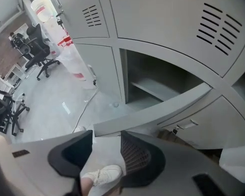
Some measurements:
Pixel (x=38, y=84) — depth?

0.978 metres

Pixel (x=111, y=56) — depth?

0.257 metres

Pixel (x=154, y=33) — depth?

0.125 metres

Pixel (x=131, y=79) — depth?

0.422 metres

